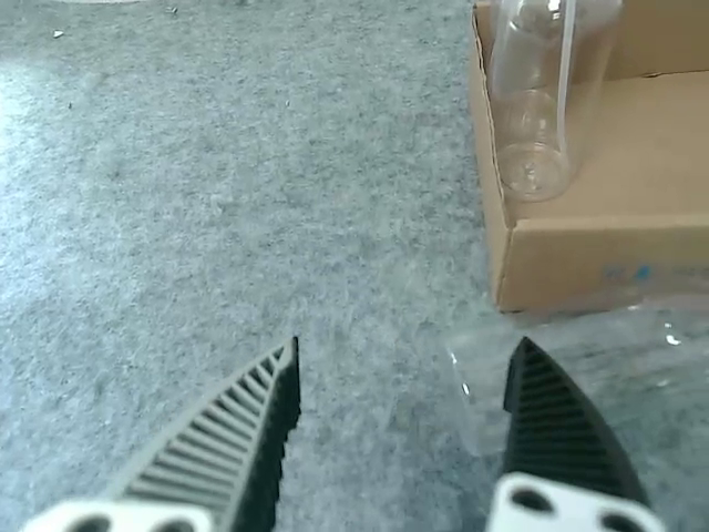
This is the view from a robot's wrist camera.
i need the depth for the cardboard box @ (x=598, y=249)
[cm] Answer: 16.4
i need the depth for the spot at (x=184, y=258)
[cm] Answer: 23.6
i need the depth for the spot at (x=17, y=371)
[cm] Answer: 22.0
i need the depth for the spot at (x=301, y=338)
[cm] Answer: 20.3
